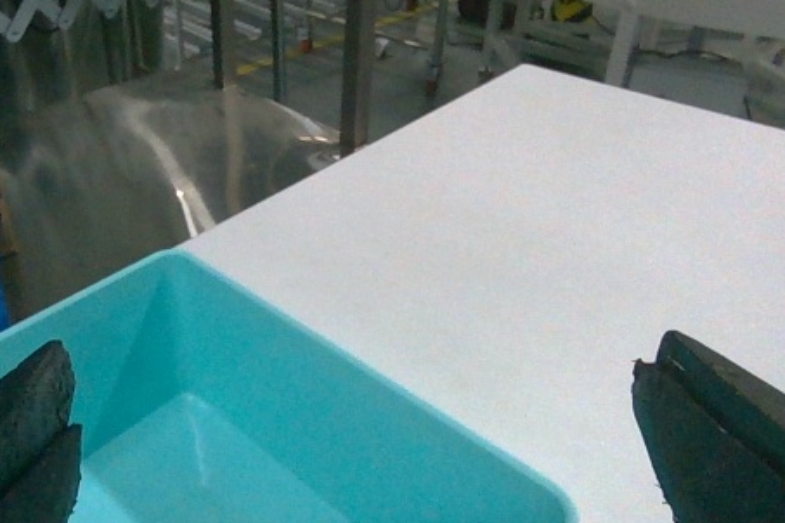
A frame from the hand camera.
| the blue box at x=307, y=452 forward distance from tips along the approach axis (cm) | 16.3 |
| the blue box at x=307, y=452 lateral displacement from the jaws (cm; positive means left) | 0.5 |
